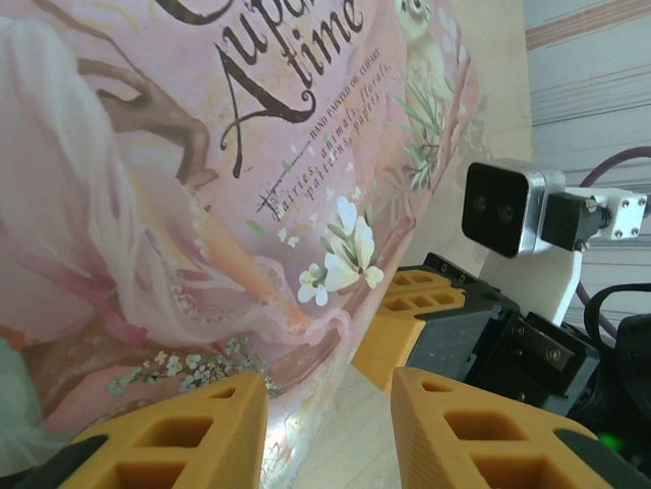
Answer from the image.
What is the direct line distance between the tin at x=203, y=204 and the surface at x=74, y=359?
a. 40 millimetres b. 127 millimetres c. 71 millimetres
a.
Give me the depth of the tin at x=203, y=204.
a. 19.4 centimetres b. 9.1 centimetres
b.
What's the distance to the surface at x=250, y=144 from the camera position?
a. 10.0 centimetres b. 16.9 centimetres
a.
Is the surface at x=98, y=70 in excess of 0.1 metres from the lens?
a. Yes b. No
b.
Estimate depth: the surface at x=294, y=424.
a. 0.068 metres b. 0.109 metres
b.
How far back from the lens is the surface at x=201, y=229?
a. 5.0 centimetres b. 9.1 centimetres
b.
